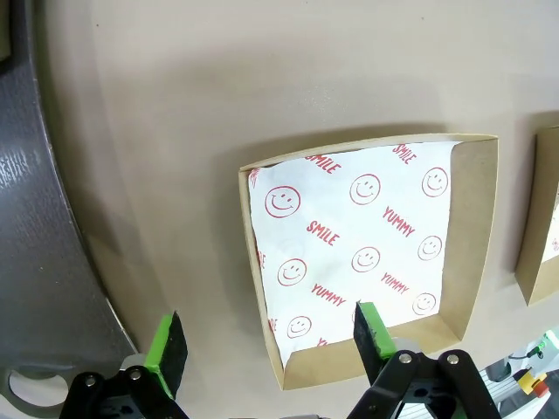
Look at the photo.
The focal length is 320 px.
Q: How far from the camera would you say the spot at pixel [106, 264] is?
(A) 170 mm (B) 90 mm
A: A
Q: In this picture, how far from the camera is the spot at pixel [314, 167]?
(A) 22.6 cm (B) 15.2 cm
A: B
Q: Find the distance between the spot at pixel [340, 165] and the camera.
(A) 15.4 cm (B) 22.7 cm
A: A
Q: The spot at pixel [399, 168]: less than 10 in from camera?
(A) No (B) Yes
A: B
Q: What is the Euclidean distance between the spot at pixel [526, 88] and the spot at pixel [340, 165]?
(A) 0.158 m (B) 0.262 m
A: A
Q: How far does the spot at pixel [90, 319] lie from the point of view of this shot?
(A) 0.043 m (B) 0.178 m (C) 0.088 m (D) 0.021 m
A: B
